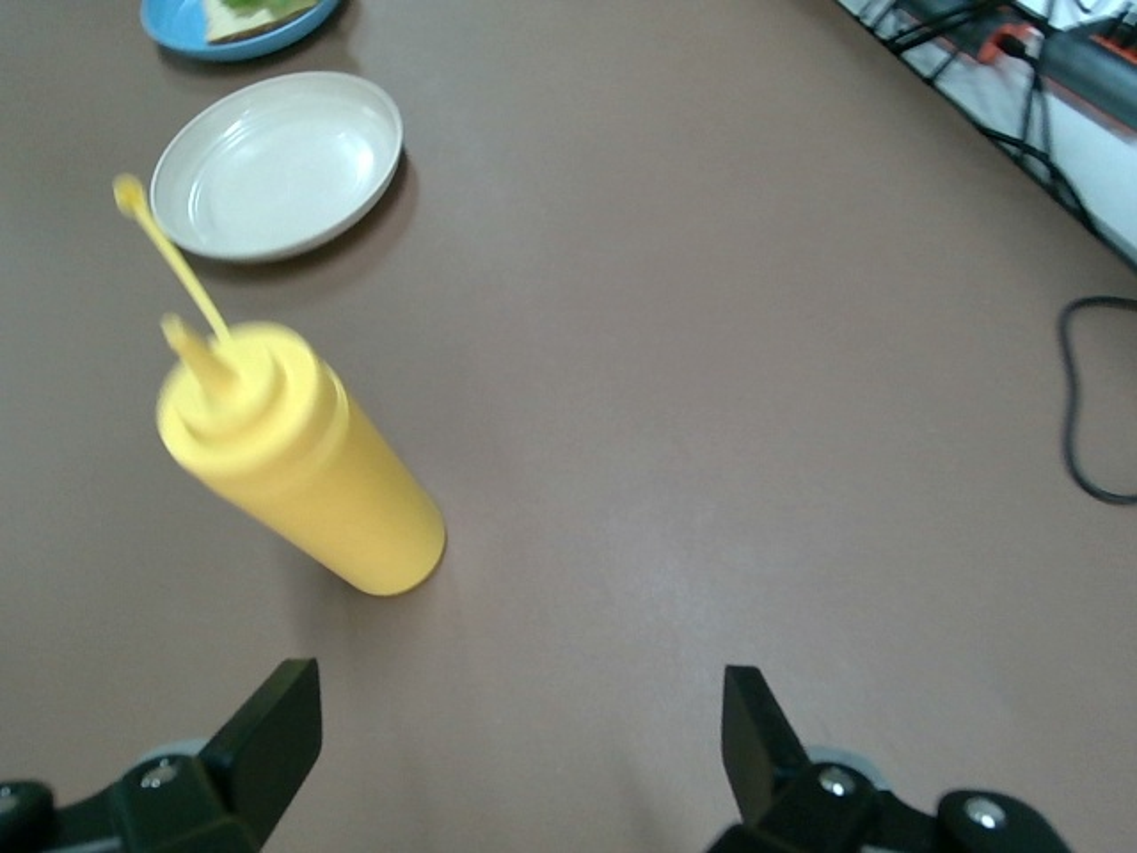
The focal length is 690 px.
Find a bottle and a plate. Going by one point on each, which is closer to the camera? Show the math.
Bottle: pixel (258, 418), depth ≈ 23.6 cm
Plate: pixel (290, 159), depth ≈ 54.8 cm
Compare the depths: 23.6 < 54.8
Closer: bottle
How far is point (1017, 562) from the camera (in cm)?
34.3
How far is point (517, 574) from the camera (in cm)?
37.4
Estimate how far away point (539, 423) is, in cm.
41.4
